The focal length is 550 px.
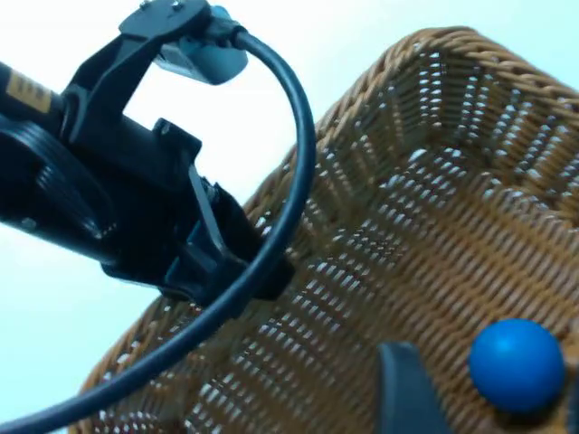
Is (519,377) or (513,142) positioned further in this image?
(513,142)

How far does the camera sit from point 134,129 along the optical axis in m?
0.23

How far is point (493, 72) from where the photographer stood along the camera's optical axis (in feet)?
1.01

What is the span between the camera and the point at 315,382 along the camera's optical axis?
34.1cm

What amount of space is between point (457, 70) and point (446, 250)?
4.31 inches

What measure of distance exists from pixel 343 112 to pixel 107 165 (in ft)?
0.48

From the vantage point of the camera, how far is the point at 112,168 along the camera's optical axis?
0.22 metres

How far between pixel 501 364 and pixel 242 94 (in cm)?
29.0

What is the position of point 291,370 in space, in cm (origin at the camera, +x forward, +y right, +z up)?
(34.5, 0.2, -8.6)

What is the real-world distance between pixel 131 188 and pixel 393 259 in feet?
0.62

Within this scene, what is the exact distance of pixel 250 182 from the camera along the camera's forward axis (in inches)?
16.81

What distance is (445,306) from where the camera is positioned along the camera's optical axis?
1.111ft

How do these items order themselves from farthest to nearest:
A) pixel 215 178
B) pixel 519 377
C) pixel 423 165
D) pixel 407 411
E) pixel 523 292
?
pixel 215 178 > pixel 423 165 > pixel 523 292 > pixel 519 377 > pixel 407 411

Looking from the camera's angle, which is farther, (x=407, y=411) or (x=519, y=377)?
(x=519, y=377)

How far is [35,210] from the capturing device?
20.9cm

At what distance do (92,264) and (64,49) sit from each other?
8.58 inches

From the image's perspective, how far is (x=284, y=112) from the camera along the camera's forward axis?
443mm

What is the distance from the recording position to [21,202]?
20.5 cm

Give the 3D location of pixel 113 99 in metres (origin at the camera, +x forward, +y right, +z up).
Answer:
(0.222, -0.070, 0.053)

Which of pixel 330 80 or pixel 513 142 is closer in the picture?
pixel 513 142

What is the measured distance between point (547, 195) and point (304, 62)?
22.0 centimetres

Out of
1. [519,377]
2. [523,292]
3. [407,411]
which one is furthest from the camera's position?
[523,292]

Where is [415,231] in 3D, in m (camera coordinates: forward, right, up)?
(0.359, 0.083, 0.000)
